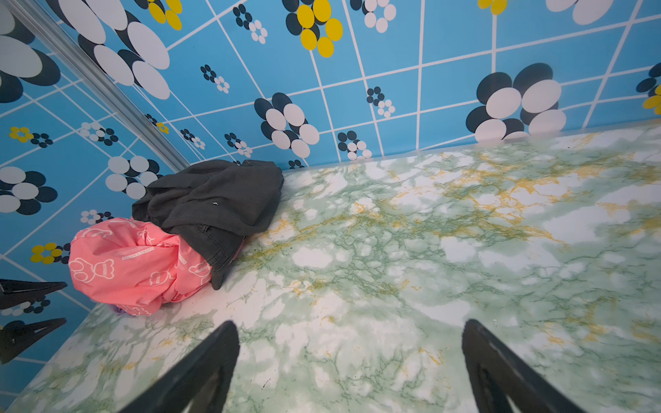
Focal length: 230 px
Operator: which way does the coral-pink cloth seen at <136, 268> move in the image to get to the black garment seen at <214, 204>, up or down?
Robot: up
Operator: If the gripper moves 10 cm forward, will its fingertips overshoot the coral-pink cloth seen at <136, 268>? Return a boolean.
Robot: false
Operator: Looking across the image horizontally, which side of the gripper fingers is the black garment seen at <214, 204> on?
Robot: left
